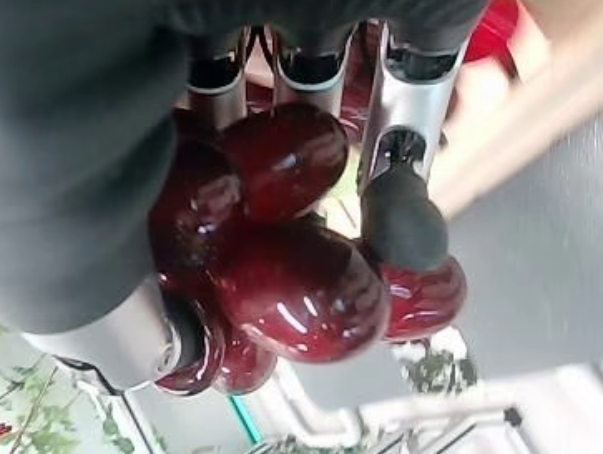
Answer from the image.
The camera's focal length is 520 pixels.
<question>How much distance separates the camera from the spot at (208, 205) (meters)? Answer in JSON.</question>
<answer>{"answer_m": 0.117}</answer>
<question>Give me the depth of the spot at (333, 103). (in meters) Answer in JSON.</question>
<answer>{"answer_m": 0.163}</answer>
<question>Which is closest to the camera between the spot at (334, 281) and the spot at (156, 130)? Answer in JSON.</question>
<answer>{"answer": "spot at (156, 130)"}</answer>
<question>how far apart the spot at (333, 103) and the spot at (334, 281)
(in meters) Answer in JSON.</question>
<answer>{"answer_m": 0.071}</answer>
